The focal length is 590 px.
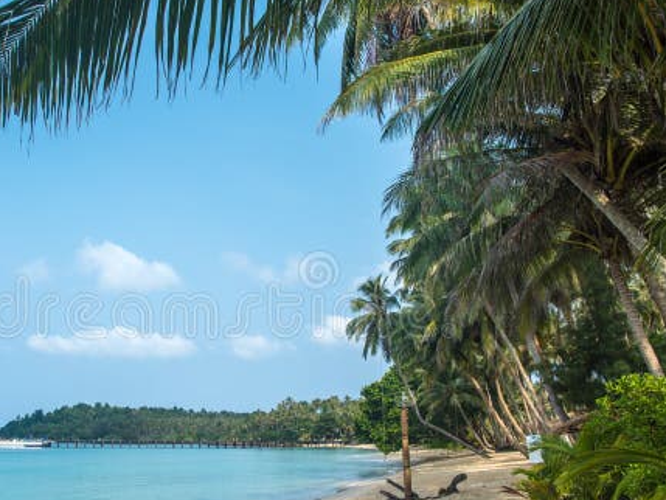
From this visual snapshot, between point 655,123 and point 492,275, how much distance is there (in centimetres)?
430

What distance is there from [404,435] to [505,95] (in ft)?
14.9

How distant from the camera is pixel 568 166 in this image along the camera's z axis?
977 centimetres

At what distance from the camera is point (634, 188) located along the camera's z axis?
1057cm

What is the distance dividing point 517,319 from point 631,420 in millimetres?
9968

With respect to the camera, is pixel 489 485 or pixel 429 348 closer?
pixel 489 485

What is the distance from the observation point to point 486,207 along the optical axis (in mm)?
11707

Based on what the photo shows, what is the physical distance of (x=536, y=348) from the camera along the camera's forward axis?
1983cm

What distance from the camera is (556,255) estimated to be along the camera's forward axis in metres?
14.3

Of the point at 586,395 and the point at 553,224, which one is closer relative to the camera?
the point at 553,224

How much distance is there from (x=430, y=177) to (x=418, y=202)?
4.59 m

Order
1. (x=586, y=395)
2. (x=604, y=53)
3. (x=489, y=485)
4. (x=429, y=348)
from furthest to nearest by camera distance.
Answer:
(x=429, y=348), (x=586, y=395), (x=489, y=485), (x=604, y=53)

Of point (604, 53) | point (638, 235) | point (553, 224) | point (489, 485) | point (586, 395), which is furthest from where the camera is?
point (586, 395)

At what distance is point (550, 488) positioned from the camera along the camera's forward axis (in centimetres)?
849

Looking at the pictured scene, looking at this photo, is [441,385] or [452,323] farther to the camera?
[441,385]

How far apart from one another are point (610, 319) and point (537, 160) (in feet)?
40.3

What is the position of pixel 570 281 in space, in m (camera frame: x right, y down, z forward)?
(5.52, 0.84, 15.46)

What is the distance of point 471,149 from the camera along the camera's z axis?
11344mm

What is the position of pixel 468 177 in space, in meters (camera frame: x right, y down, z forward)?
(2.62, -1.42, 12.89)

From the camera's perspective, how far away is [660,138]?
994 centimetres

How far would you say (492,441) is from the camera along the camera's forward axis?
37890 millimetres

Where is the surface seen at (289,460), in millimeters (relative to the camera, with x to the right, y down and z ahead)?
(-4450, 20857, 56959)

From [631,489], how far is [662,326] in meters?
18.4
